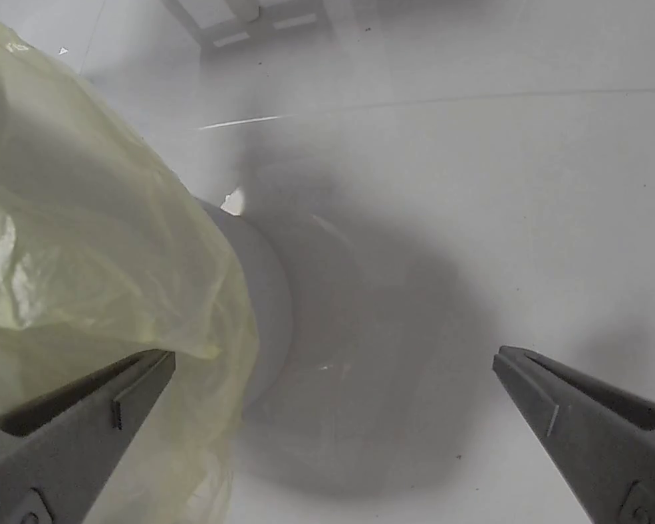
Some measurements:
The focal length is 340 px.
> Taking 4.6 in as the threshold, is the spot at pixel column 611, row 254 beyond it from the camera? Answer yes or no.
yes
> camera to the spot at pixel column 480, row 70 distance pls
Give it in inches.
9.7
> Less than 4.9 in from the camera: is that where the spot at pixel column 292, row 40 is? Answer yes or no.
no
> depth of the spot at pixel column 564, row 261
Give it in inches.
9.1
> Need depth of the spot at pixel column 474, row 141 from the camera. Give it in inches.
9.8
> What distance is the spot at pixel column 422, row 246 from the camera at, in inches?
10.2
